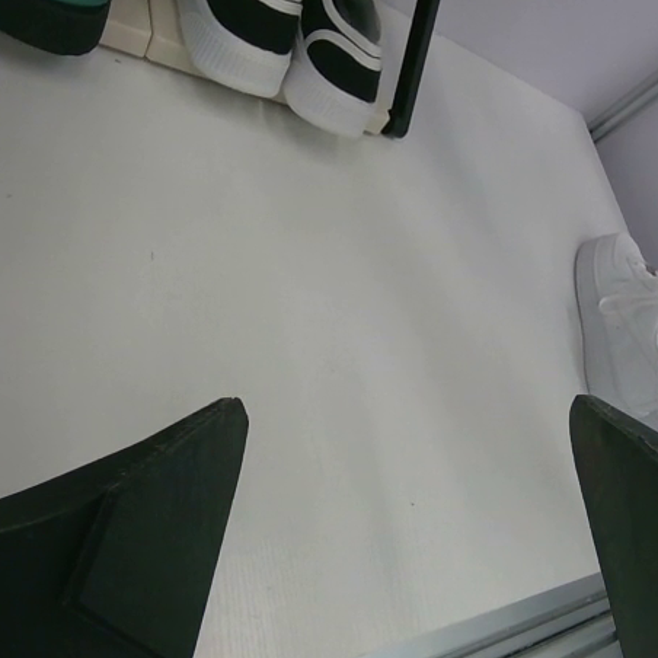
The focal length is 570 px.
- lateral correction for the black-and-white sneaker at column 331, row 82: Left.
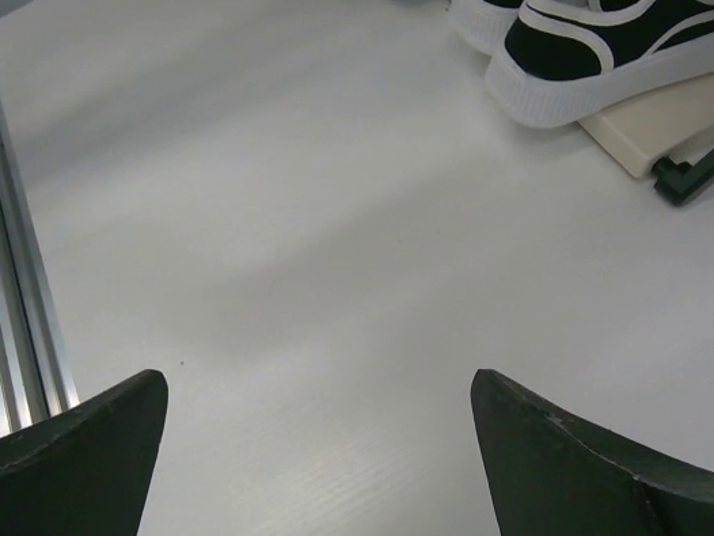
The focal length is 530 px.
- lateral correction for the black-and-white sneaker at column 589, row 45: Right.
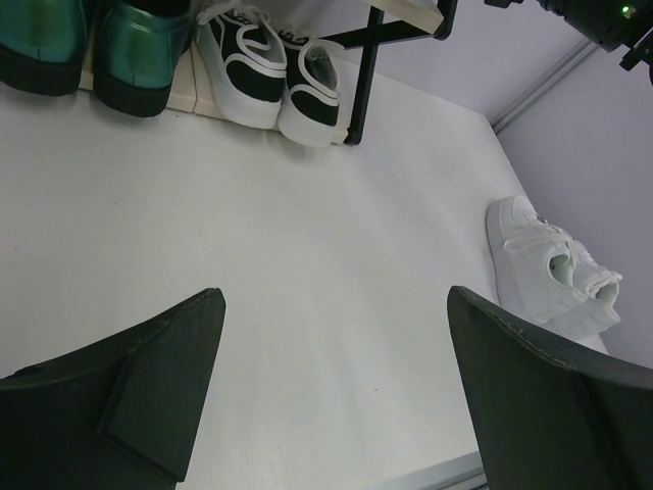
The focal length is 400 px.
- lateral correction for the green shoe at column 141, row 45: Left.
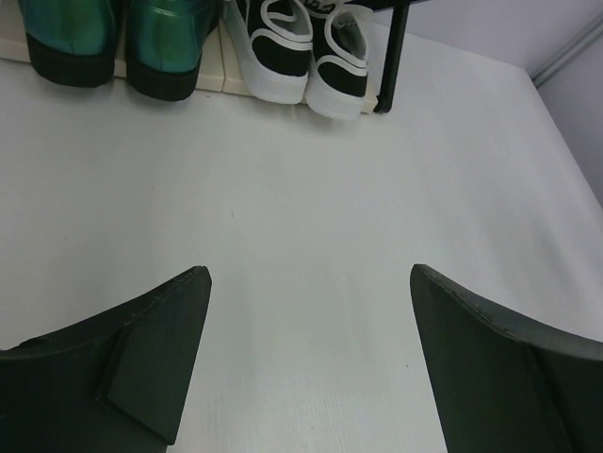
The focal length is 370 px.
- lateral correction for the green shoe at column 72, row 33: Left.
